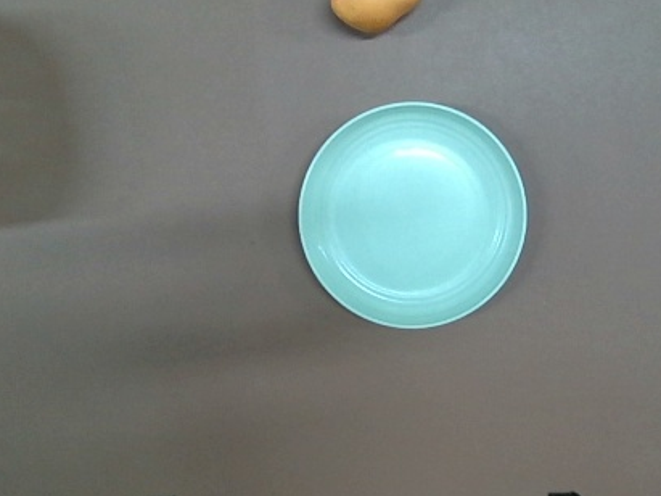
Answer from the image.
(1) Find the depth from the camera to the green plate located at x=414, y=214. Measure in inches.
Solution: Looks like 21.3 inches.
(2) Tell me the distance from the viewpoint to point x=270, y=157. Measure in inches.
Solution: 21.8 inches or so.
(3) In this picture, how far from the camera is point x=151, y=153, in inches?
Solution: The depth is 22.3 inches.
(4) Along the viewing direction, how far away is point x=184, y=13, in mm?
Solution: Close to 540 millimeters.
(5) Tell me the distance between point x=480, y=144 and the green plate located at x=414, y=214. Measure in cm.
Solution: 8.3 centimeters
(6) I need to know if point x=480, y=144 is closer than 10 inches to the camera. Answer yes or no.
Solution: No.
